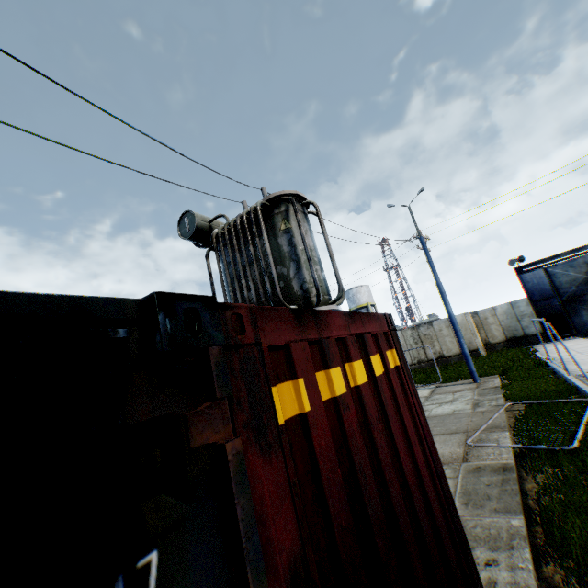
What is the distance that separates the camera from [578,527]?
374cm

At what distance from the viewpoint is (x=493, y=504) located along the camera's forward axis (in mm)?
4492

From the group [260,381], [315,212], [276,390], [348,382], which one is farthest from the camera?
[315,212]

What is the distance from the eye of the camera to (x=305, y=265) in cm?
633

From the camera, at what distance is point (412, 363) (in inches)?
957

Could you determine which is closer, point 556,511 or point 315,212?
point 556,511

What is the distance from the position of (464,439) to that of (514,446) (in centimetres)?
128

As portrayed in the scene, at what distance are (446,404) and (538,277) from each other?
60.3 feet

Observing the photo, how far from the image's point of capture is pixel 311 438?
56.0 inches

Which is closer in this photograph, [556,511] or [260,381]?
[260,381]

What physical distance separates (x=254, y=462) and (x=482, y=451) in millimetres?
7399

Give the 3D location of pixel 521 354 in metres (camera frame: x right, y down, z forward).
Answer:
(14.09, 3.73, 18.22)

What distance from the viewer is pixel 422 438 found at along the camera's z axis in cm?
279

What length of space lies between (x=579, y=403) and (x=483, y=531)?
6.65 meters

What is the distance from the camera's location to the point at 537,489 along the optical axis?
468cm

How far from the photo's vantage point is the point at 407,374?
304cm

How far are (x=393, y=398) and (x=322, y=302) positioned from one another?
12.1 ft

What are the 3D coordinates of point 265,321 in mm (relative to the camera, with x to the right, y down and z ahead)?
(-137, 133, 1440)

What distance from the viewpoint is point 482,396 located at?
36.5 ft

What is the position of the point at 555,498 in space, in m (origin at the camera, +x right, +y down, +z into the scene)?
(3.75, 2.94, 4.22)

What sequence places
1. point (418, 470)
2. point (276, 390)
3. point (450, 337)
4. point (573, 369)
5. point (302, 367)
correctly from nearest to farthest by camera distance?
point (276, 390) → point (302, 367) → point (418, 470) → point (573, 369) → point (450, 337)

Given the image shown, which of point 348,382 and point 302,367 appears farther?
point 348,382

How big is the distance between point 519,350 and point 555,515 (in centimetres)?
2049
